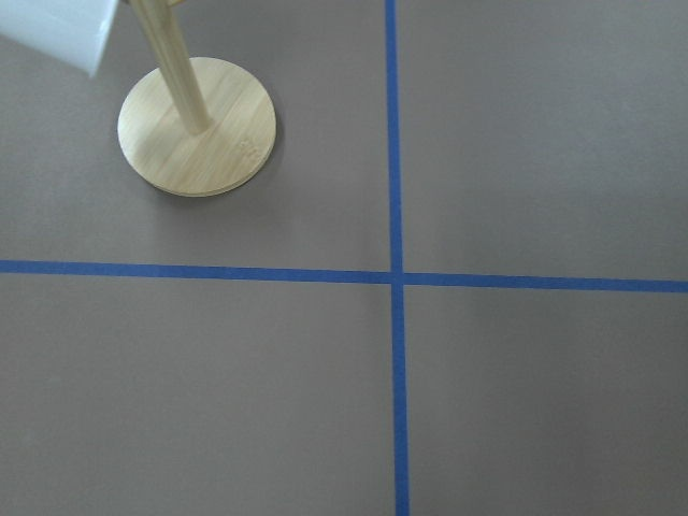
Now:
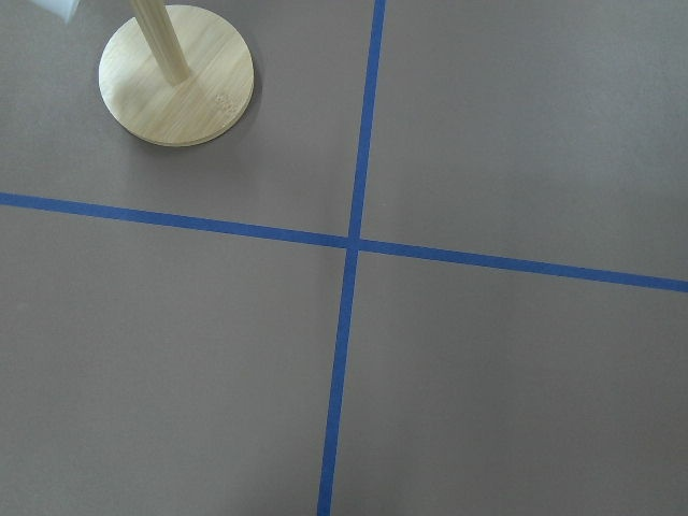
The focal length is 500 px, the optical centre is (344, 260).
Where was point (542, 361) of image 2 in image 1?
[606, 396]
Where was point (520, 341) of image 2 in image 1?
[583, 373]
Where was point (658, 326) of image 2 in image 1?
out of view
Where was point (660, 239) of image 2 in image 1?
out of view
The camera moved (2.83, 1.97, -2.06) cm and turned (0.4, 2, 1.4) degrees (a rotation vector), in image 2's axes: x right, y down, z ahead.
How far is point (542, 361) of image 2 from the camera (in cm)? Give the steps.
Match in image 1: (606, 396)
Lens distortion: small
Without the rotation = (606, 396) rotated by (-0.4, -2, -1.4) degrees = (588, 391)
Parallax in x = 588 − 542 = 46 px
Pixels from centre = 588 − 344 = 244 px
Depth = (focal length × move right − pixels from centre × move ahead) / parallax = (500 × 2.83 − 244 × (-2.06)) / 46 = (1415 − (-502.64)) / 46 = 1917.64 / 46 = 41.7 cm
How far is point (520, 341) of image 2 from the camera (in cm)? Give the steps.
Match in image 1: (583, 373)
Lens distortion: small
Without the rotation = (583, 373) rotated by (-0.4, -2, -1.4) degrees = (565, 369)
Parallax in x = 565 − 520 = 45 px
Pixels from centre = 565 − 344 = 221 px
Depth = (focal length × move right − pixels from centre × move ahead) / parallax = (500 × 2.83 − 221 × (-2.06)) / 45 = (1415 − (-455.26)) / 45 = 1870.26 / 45 = 41.6 cm
